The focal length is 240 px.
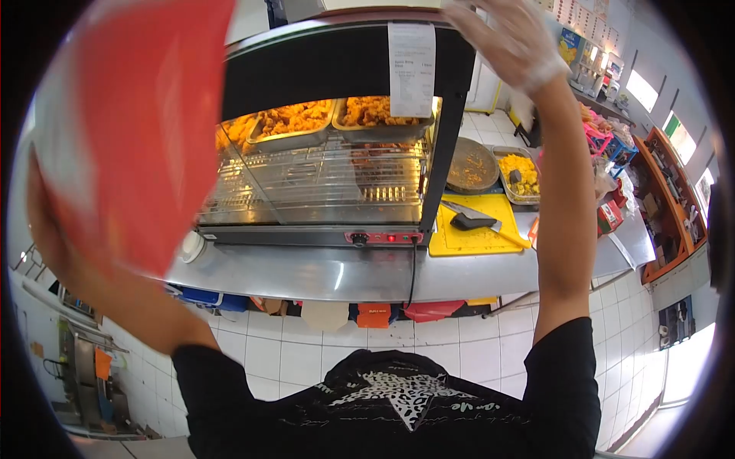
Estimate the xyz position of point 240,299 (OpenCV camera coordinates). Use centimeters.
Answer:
(-81.7, 41.9, 131.9)

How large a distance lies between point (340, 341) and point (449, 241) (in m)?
1.039

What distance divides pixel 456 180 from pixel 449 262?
30.9cm

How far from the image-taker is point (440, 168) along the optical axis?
431 mm

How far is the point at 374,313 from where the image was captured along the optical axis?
1252 mm

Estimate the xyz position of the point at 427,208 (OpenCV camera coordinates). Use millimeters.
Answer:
(150, -64, 567)

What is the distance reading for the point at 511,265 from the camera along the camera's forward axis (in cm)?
71.2

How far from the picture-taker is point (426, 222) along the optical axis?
61.5cm

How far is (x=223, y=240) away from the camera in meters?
0.841

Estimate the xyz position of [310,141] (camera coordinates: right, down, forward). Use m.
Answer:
(-0.129, -0.212, 0.496)

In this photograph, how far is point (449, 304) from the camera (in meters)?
1.018

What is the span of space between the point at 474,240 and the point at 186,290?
1.552 m

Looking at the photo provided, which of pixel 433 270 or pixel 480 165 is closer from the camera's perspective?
pixel 433 270

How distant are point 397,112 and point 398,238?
0.464 metres

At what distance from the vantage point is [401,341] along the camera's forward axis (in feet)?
4.538

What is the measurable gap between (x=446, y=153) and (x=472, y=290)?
20.37 inches

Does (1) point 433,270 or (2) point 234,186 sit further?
(2) point 234,186

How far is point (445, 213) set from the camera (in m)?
0.806

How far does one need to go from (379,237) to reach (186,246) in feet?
2.750

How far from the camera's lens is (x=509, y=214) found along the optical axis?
0.769m
